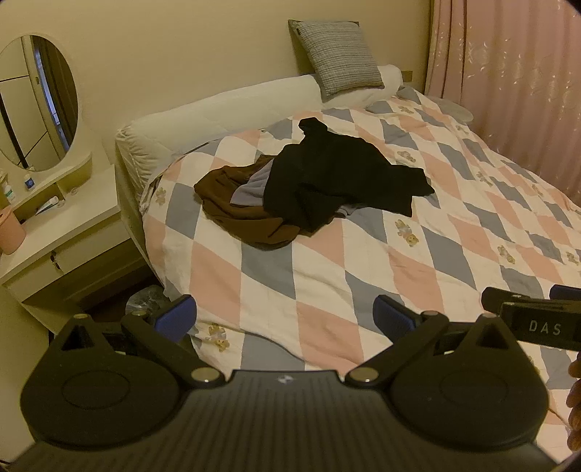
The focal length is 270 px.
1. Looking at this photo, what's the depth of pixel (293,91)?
1.031 m
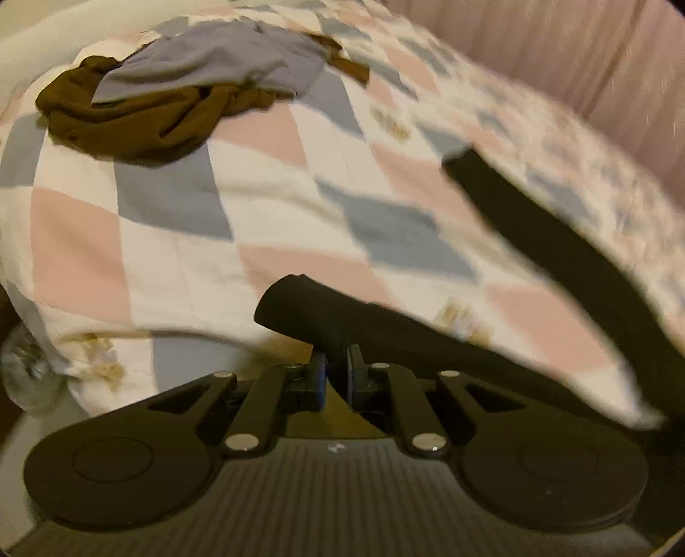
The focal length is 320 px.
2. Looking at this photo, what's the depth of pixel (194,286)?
0.266 m
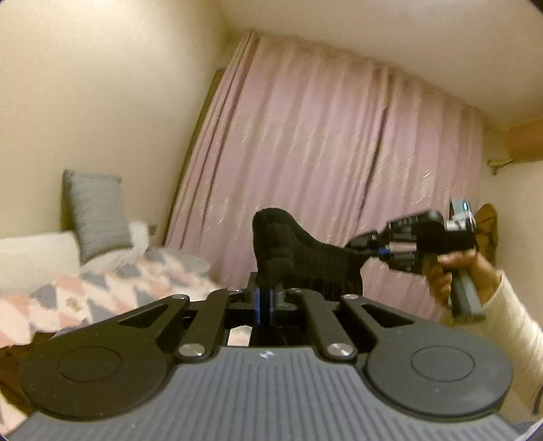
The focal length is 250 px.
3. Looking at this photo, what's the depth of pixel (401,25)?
1.220 m
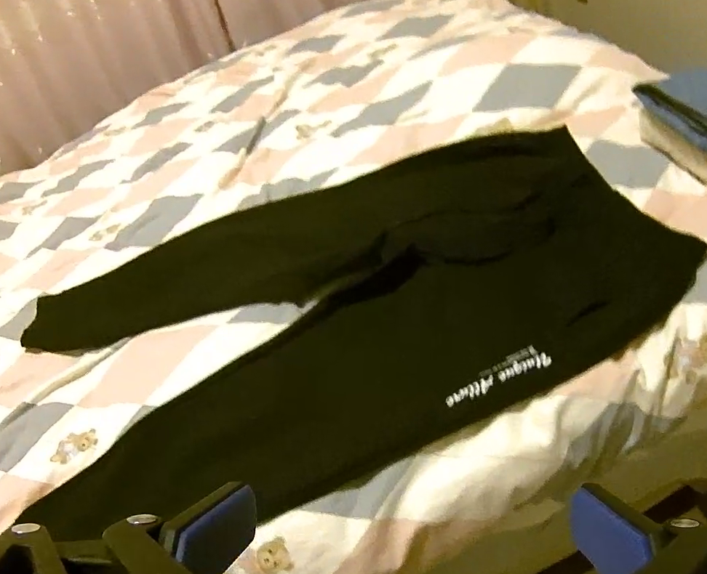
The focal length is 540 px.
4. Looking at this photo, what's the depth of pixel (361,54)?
1.234 m
